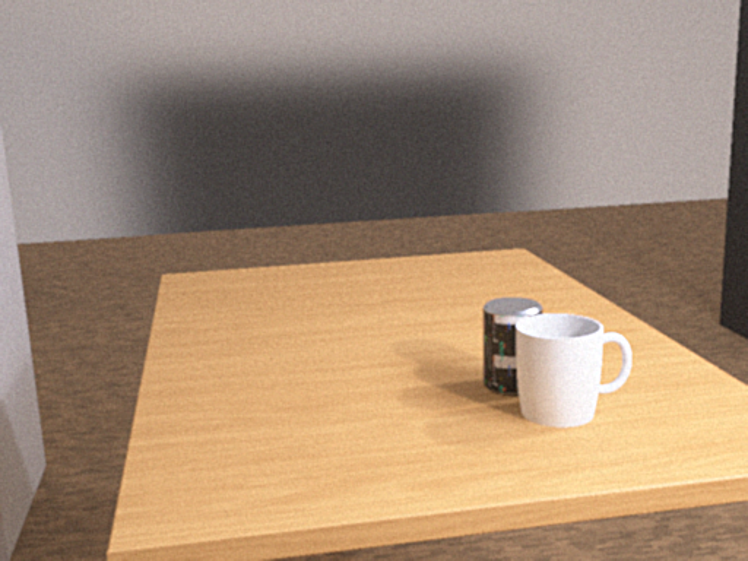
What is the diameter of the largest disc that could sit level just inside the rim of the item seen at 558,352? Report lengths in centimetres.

9.3 cm

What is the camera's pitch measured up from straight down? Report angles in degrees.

76 deg

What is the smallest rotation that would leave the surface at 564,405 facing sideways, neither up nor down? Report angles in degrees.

7 deg

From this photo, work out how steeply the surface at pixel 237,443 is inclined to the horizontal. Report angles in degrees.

0 deg

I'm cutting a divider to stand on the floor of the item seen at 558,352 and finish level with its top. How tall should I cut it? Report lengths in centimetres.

10.2 cm

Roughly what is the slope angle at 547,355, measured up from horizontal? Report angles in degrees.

89 deg

